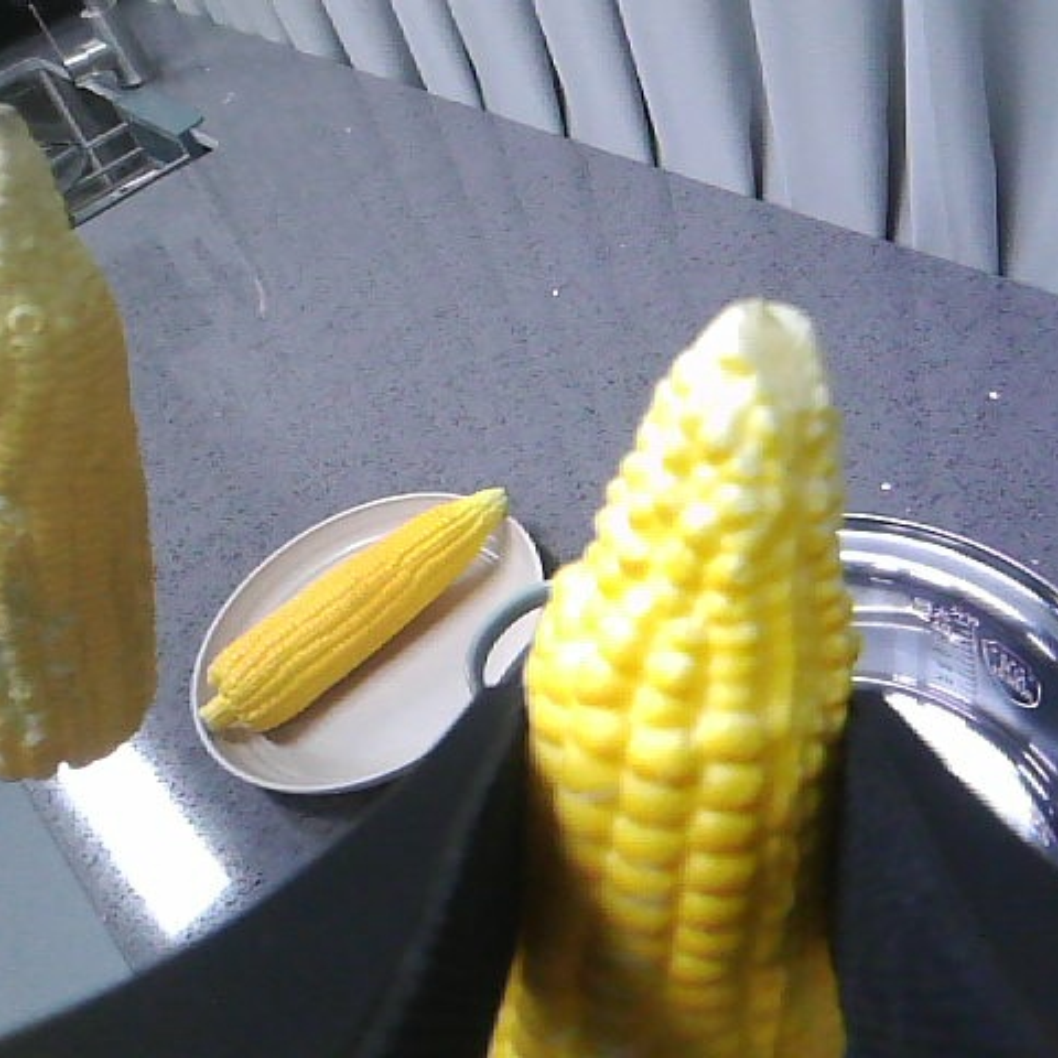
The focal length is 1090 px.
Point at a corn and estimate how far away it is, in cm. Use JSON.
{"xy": [688, 673], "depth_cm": 9.9}
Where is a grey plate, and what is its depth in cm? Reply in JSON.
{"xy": [1001, 673], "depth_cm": 41.5}
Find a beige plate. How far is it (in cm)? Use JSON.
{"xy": [373, 726], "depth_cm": 56.7}
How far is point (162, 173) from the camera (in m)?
1.125
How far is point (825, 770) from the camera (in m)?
0.109
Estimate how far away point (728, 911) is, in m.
0.104
